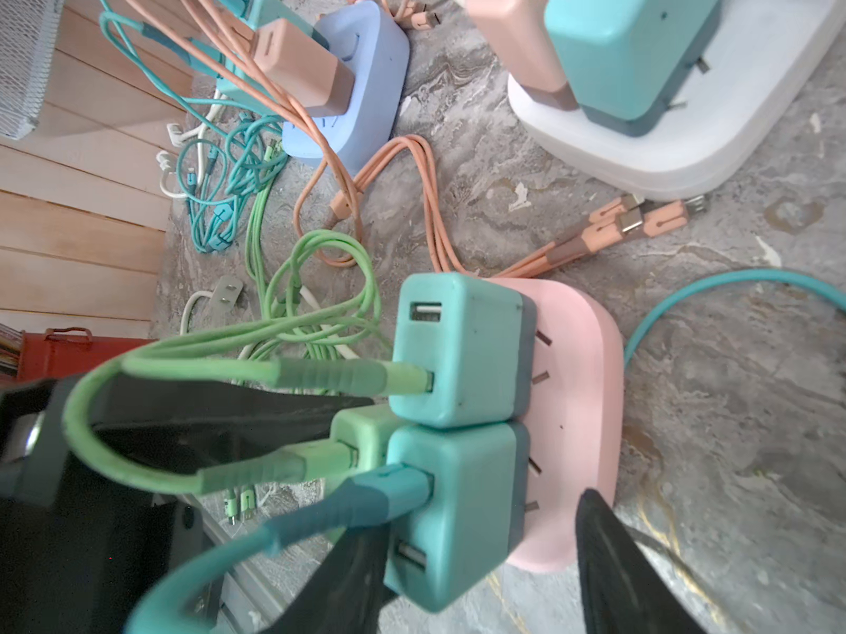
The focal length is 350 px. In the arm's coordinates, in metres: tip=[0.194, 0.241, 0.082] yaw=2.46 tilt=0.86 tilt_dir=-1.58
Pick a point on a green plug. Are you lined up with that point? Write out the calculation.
Green plug: at (364, 434)
Going straight down, the gripper lands at: (470, 512)
Error right in the image ≈ -0.032 m
Error up in the image ≈ 0.017 m
Image right, in the arm's axes = (cos(yaw), sin(yaw)) = (cos(2.46), sin(2.46)) = (-0.777, 0.630)
Image up, in the arm's axes = (-sin(yaw), cos(yaw)) = (-0.630, -0.777)
Move = error right * image right + error up * image up = -0.032 * (-0.777, 0.630) + 0.017 * (-0.630, -0.777) = (0.014, -0.033) m
Goal = tip + move = (0.194, 0.241) + (0.014, -0.033) = (0.208, 0.208) m
Distance to move = sqrt(0.014^2 + (-0.033)^2) = 0.036 m
Lined up (within 0.02 m)? 0.036 >= 0.02, so no
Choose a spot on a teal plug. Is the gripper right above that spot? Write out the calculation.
Teal plug: at (458, 494)
Going straight down, the gripper lands at: (470, 512)
Error right in the image ≈ 0.002 m
Error up in the image ≈ 0.005 m
Image right, in the arm's axes = (cos(yaw), sin(yaw)) = (cos(2.46), sin(2.46)) = (-0.777, 0.630)
Image up, in the arm's axes = (-sin(yaw), cos(yaw)) = (-0.630, -0.777)
Move = error right * image right + error up * image up = 0.002 * (-0.777, 0.630) + 0.005 * (-0.630, -0.777) = (-0.005, -0.003) m
Goal = tip + move = (0.194, 0.241) + (-0.005, -0.003) = (0.189, 0.238) m
Distance to move = sqrt((-0.005)^2 + (-0.003)^2) = 0.006 m
Lined up (within 0.02 m)? 0.006 < 0.02, so yes
